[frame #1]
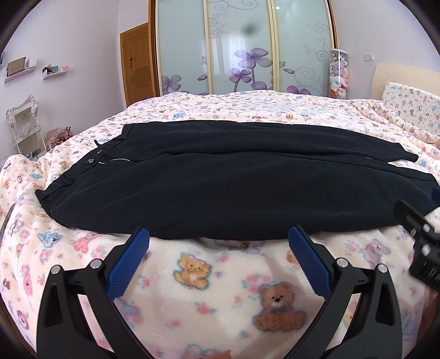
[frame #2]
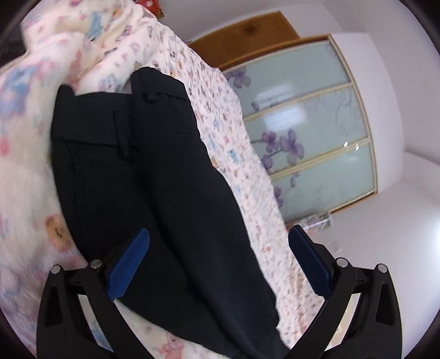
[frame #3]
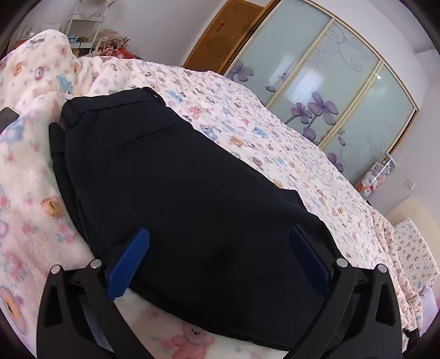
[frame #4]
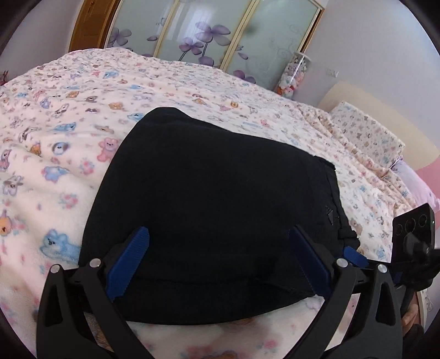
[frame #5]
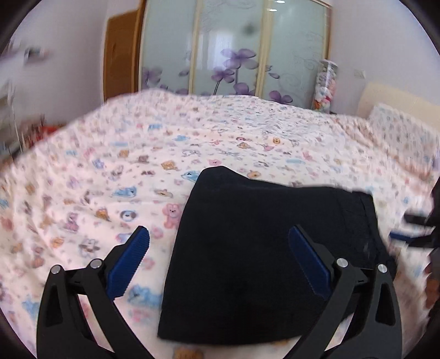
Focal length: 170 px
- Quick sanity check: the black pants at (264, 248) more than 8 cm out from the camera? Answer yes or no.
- Yes.
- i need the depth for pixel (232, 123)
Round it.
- Approximately 66 cm.
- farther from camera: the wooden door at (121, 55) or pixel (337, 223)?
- The wooden door at (121, 55).
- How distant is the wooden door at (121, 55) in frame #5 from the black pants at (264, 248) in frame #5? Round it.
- Approximately 323 cm.
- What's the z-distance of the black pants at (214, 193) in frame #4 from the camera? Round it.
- Approximately 14 cm.
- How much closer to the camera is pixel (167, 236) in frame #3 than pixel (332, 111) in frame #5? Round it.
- 150 cm.
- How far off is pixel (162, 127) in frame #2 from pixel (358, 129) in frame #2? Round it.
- Approximately 267 cm.
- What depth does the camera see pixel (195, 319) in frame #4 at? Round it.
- Approximately 9 cm.
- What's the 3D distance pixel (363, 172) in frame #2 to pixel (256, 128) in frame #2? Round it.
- Approximately 184 cm.
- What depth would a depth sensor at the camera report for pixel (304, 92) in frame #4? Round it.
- Approximately 165 cm.
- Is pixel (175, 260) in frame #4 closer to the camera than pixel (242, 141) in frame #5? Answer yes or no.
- Yes.
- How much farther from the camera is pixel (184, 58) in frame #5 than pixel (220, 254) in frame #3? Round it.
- 153 cm.
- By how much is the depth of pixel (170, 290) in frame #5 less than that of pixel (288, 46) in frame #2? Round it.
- 148 cm.
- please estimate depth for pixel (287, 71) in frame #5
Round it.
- Approximately 170 cm.
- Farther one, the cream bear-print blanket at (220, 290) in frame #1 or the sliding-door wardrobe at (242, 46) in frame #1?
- The sliding-door wardrobe.
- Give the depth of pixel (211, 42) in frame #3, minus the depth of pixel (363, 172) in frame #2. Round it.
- 35 cm.
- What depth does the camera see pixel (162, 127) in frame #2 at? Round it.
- Approximately 17 cm.
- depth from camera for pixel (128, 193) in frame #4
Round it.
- Approximately 12 cm.
